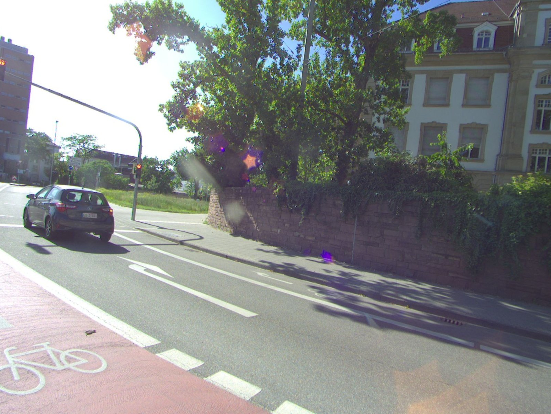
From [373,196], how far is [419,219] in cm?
168

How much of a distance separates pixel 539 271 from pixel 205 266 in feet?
27.4

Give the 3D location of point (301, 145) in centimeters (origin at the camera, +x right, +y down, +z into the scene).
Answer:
(122, -277, 1601)

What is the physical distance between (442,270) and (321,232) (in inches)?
167

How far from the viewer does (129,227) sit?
16.3 m

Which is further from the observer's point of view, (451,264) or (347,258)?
(347,258)

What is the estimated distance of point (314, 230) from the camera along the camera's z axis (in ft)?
41.7

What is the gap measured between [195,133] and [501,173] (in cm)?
2336

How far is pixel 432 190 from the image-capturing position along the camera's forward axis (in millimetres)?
10460

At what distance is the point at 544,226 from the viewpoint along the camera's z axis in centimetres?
838

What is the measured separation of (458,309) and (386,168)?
208 inches

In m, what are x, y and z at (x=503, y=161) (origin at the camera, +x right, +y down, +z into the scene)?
(17.78, -3.37, 26.69)

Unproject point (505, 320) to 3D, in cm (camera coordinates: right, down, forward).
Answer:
(458, 217, 672)

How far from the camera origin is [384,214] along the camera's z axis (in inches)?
428

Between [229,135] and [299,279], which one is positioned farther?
[229,135]

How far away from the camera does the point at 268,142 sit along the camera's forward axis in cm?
1633

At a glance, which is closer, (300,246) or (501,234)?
(501,234)

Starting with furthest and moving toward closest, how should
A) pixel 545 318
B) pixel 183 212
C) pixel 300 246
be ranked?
pixel 183 212 > pixel 300 246 > pixel 545 318

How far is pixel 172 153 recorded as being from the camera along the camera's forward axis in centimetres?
5923

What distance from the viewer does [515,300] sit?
855cm

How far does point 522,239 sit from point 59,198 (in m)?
12.1

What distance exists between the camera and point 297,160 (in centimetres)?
1573

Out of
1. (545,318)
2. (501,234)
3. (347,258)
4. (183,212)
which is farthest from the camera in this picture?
(183,212)
